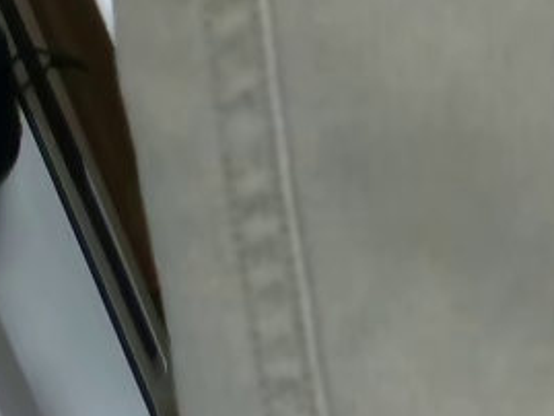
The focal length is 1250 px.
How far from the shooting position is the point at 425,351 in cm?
17.0

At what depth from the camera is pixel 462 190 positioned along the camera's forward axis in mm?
170

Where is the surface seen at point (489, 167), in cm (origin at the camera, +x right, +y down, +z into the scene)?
(3.0, -0.6, 17.0)

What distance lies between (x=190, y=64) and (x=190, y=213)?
0.02m

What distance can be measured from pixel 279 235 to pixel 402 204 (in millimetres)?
18

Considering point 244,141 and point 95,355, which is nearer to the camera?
point 244,141

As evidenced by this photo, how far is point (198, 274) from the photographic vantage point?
6.66 inches

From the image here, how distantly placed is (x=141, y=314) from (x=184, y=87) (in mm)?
412

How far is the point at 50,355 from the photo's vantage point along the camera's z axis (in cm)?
54.6

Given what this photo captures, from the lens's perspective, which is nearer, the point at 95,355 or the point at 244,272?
the point at 244,272

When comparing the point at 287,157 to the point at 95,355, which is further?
the point at 95,355

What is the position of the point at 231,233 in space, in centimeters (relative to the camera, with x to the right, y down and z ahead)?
(-0.6, 0.3, 16.8)

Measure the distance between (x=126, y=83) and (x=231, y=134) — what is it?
0.02 m

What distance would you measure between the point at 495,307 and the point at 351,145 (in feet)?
0.10

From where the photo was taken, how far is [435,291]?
6.70 inches

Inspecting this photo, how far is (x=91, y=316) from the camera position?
0.56m

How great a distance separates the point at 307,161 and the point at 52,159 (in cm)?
41.8

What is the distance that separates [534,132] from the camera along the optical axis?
0.17 meters

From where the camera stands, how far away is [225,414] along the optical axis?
0.17 metres

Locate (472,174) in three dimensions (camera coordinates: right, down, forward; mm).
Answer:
(27, -5, 170)

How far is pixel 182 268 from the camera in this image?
0.17m
